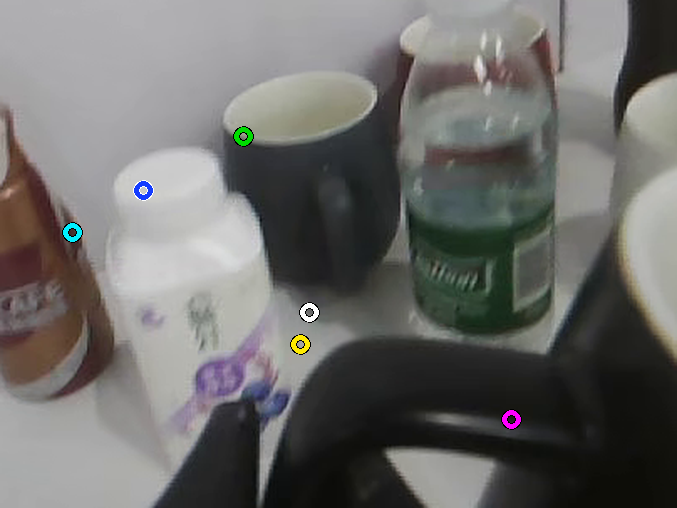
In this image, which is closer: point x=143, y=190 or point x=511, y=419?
point x=511, y=419

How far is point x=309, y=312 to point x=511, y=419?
32.7 cm

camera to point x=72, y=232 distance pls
35.6 cm

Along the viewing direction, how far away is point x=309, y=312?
40.6 cm

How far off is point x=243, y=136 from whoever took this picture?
38.5 cm

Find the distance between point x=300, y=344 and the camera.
38.8 cm

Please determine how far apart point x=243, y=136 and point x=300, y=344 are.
10.1 cm

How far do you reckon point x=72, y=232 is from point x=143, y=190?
9.1 cm

